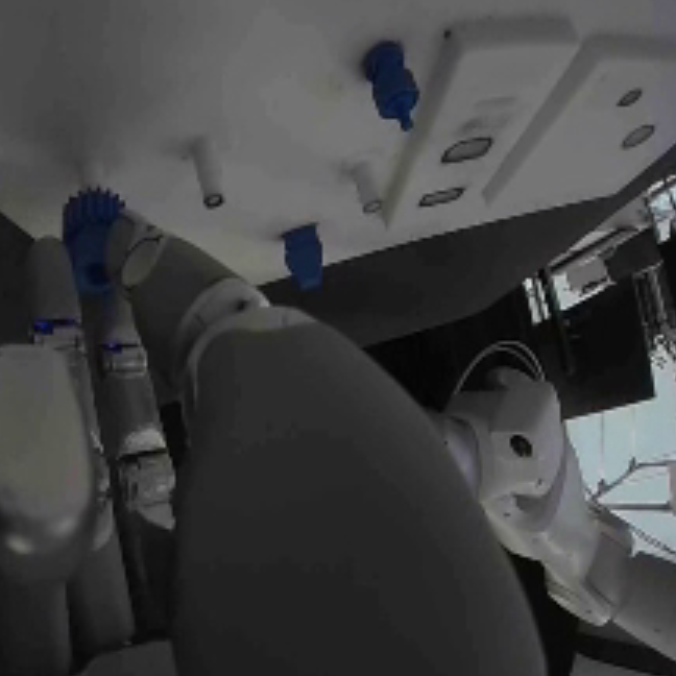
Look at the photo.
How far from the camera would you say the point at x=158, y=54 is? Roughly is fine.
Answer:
Looks like 95 mm.
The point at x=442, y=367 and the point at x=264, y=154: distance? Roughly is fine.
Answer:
About 1438 mm.
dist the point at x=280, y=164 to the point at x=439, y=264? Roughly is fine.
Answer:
Somewhere around 244 mm.
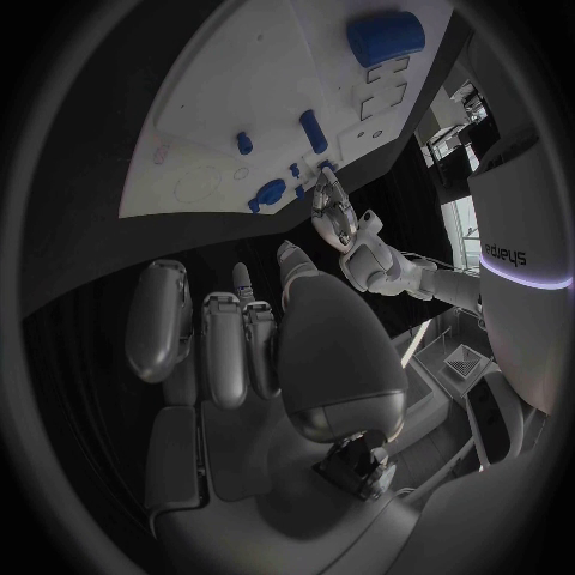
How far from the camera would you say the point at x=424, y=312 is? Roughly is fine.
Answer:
Looks like 1140 mm.
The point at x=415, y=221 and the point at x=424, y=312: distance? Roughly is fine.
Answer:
About 693 mm.
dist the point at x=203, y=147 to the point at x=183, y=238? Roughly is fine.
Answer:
Somewhere around 205 mm.
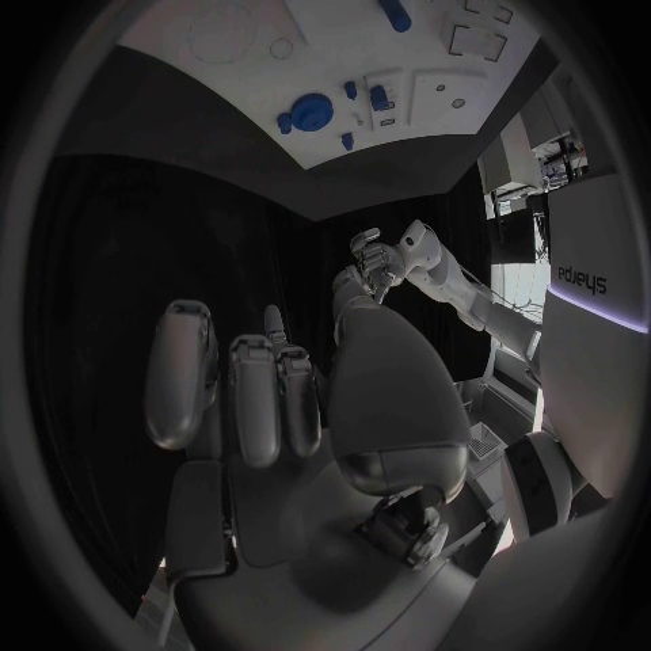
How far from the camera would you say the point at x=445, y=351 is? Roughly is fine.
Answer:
Looks like 1273 mm.
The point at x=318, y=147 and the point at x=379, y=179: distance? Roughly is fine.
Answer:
About 262 mm.
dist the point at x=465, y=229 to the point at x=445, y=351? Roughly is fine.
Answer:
Somewhere around 844 mm.
